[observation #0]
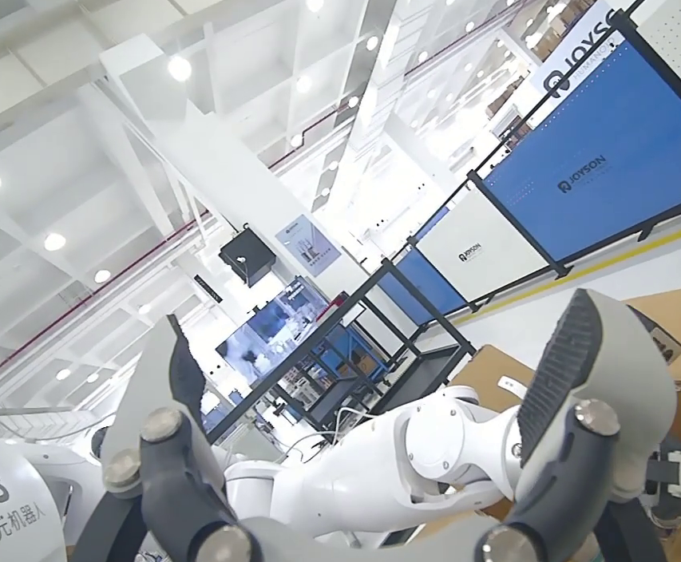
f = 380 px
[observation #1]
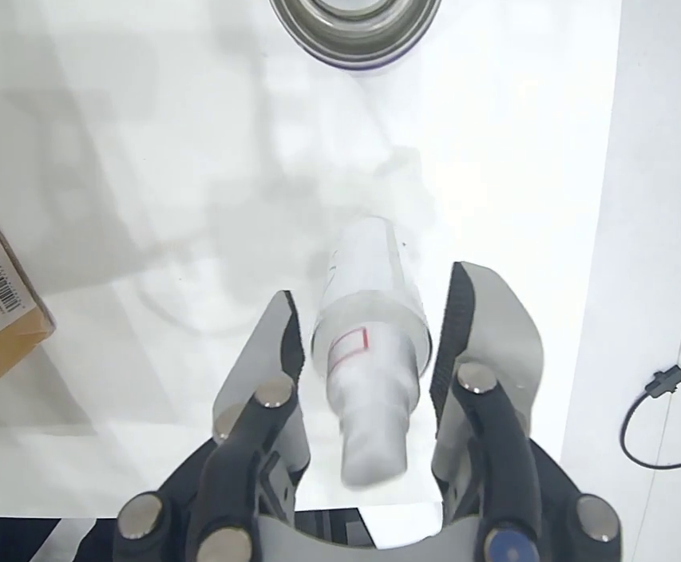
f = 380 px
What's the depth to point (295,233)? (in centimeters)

From the viewpoint of this photo, point (295,233) is 22.5 cm away.

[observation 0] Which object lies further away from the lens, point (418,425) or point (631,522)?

From the camera's viewpoint, the farther of point (418,425) and point (631,522) is point (418,425).

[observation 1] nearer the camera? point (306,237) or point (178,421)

Comparing how far point (306,237) and point (178,421) are from the camera, the nearer is point (306,237).

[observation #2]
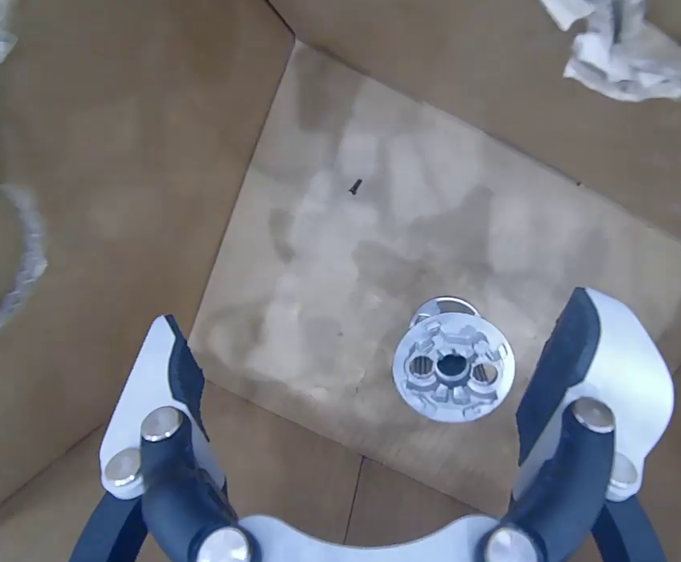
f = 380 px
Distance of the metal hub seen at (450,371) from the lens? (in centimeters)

The range from the camera to the metal hub seen at (450,371) is 18.5 cm.

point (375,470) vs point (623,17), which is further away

Of point (375,470) and point (623,17), the one sitting further away is point (375,470).

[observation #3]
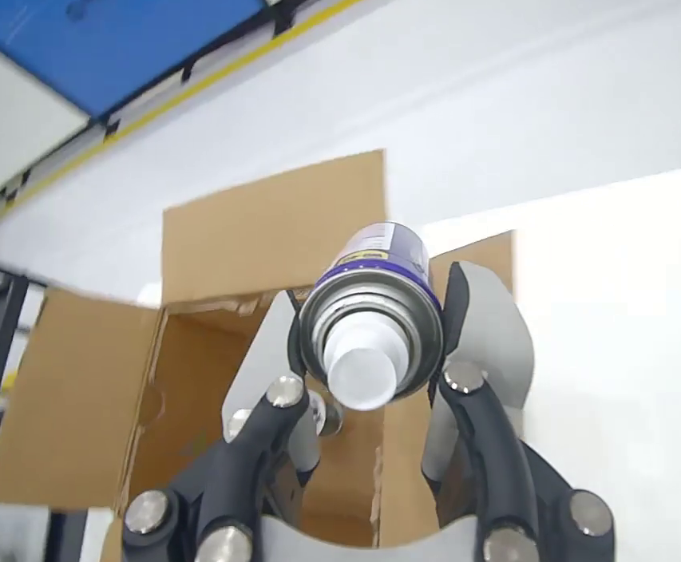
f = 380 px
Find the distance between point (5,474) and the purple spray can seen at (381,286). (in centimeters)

The actual distance between point (5,474) and the purple spray can seen at (381,286) is close to 45.8 cm.

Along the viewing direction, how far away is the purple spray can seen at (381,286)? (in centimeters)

The distance between the camera and the purple spray can seen at (381,286) comes out to 10.1 cm.

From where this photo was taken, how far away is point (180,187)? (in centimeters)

As far as I can tell, point (180,187) is 201.8 cm from the camera.

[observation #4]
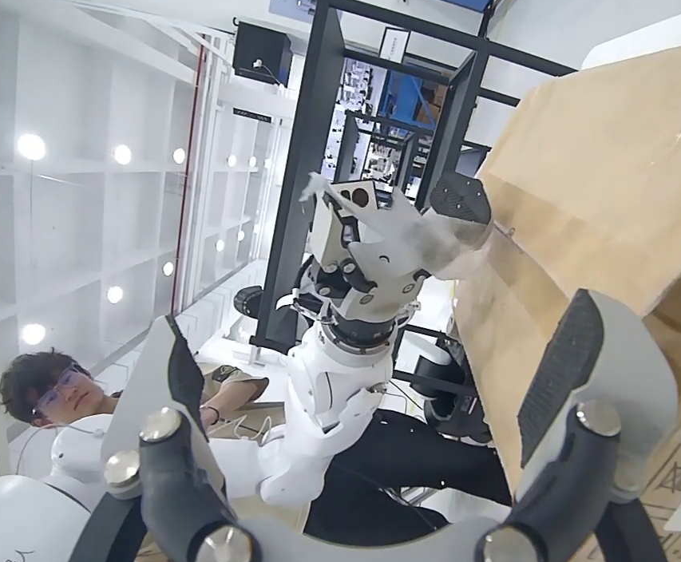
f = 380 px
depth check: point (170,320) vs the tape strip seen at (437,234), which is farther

Between point (170,320) and the tape strip seen at (437,234), the more distant from the lens is the tape strip seen at (437,234).

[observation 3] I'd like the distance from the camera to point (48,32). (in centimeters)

The estimated depth of point (48,32) from the camera is 211.7 cm.

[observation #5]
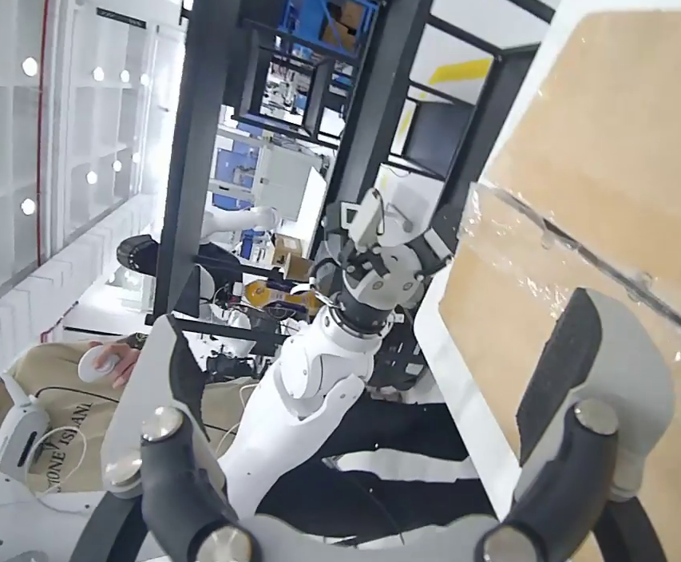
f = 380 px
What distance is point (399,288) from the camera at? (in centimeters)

The camera sees point (399,288) at a depth of 38.0 cm.

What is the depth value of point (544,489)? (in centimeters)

From the viewpoint of this photo, point (544,489) is 5.9 cm away.

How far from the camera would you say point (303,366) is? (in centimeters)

Point (303,366) appears at a camera distance of 43.6 cm.

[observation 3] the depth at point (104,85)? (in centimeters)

Relative to the camera, point (104,85) sits at a depth of 245.2 cm.

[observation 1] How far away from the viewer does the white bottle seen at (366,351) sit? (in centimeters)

The camera sees the white bottle seen at (366,351) at a depth of 10.1 cm.

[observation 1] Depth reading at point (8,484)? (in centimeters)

The depth at point (8,484) is 37.1 cm.

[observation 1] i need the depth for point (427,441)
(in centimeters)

The depth of point (427,441) is 29.4 cm.

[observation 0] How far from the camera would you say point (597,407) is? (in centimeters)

Seen from the camera, point (597,407) lies at a depth of 6.8 cm.

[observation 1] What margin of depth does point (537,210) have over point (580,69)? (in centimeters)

The depth of point (537,210) exceeds that of point (580,69) by 3.6 cm.

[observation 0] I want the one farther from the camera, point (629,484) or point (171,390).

Measured from the camera, the farther of point (629,484) and point (171,390) is point (171,390).

